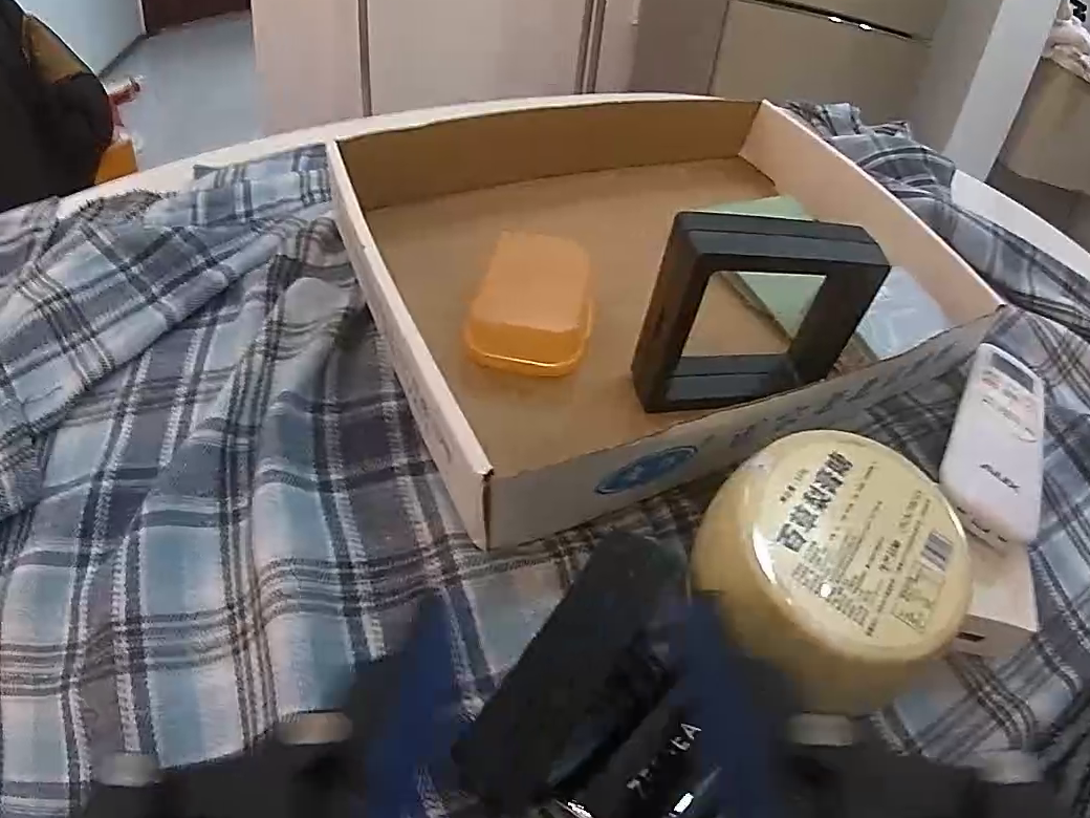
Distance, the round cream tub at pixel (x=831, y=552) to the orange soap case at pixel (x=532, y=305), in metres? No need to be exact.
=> Straight line: 0.13 m.
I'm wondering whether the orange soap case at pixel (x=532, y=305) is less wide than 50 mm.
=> Yes.
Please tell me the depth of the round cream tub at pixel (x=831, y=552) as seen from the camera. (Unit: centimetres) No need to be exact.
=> Around 13 cm.
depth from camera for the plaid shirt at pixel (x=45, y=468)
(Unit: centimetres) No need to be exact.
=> It's roughly 17 cm from the lens.
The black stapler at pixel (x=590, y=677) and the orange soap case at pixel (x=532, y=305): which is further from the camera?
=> The orange soap case is the more distant one.
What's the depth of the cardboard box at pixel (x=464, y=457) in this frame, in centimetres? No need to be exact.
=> It's 15 cm away.
